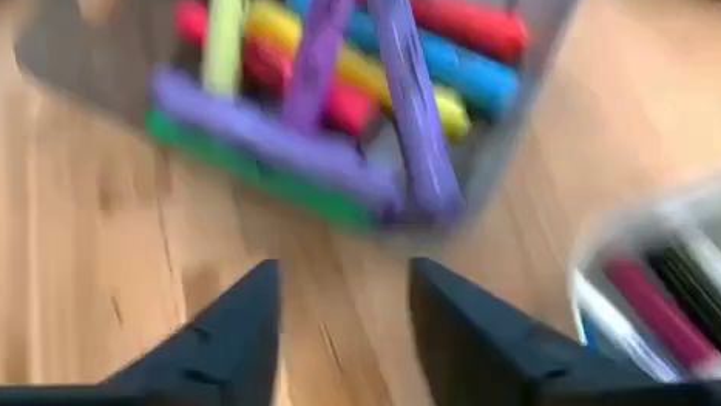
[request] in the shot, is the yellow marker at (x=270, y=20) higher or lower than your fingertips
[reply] In the shot, the yellow marker at (x=270, y=20) appears higher than the fingertips.
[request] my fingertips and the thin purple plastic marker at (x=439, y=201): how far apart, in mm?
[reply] 78 millimeters, roughly.
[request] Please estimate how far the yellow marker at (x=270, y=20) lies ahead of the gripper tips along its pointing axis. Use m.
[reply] 0.147 meters in the pointing direction.
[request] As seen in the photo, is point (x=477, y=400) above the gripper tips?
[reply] No.
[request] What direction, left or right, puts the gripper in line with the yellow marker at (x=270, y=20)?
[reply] Hmm, left.
